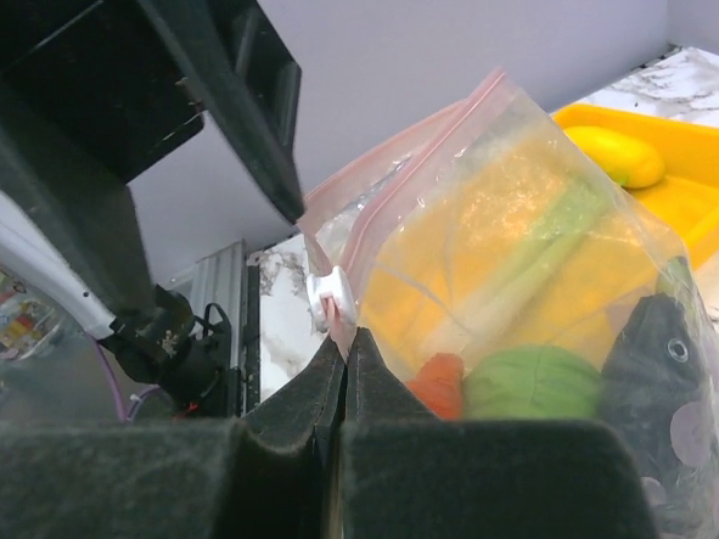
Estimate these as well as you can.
how far is the spot at pixel (313,38) from the spot at pixel (315,533) in real life
Measure in inches. Leave out the unit. 26.6
how far is the spot at pixel (99,243) from the spot at pixel (679,105) in real life
Measure in inches. Leave out the unit. 27.1
how far is the spot at pixel (192,104) from the spot at pixel (309,333) in real life
Measure in inches. Leave out the unit. 16.8
Say which is nearer to the lens: the spot at pixel (600,44) or the spot at pixel (99,243). spot at pixel (99,243)
depth of the spot at pixel (192,104)
Measure in inches. Leave out the unit. 6.7
In this picture, how far from the camera is the spot at pixel (315,533)? Measure in inches. Leave out the unit. 2.5
Estimate how far from the lens the spot at pixel (313,38) is. Measure in inches. Leave out the unit. 25.3
